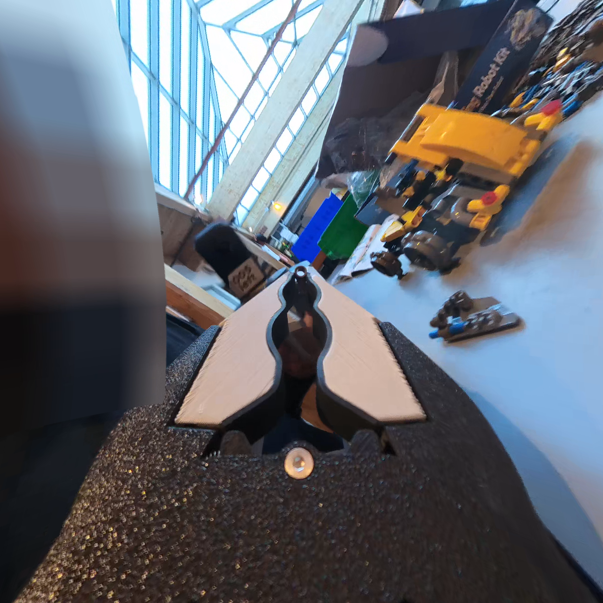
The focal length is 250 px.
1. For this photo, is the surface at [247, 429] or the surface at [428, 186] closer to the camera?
surface at [247, 429]
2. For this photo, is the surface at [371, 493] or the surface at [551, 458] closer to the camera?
surface at [371, 493]
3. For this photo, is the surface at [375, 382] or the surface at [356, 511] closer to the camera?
surface at [356, 511]
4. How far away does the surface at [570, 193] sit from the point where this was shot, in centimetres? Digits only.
13.1
